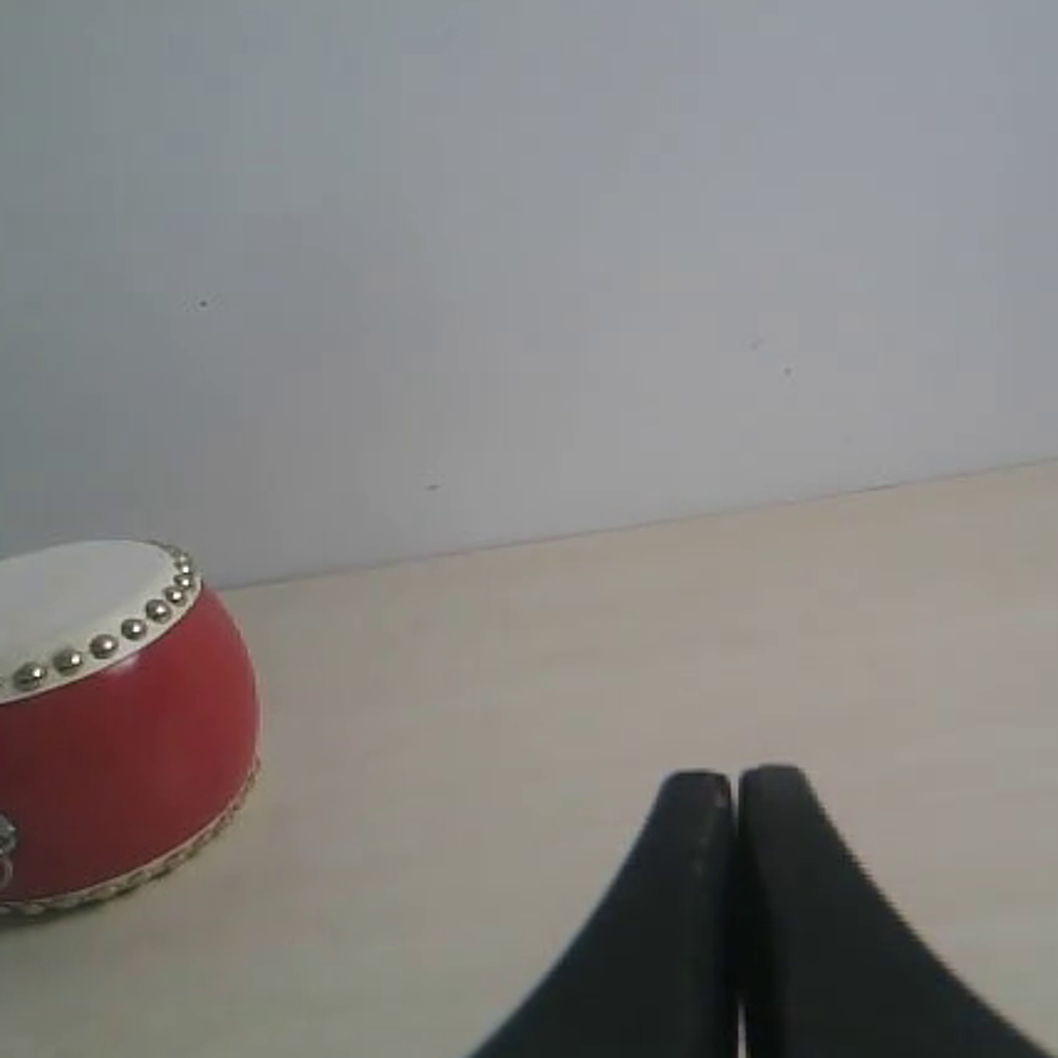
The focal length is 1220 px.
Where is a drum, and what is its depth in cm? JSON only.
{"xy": [83, 719], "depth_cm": 42.8}
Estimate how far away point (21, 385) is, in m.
0.62
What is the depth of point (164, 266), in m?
0.60
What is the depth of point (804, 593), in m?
0.61
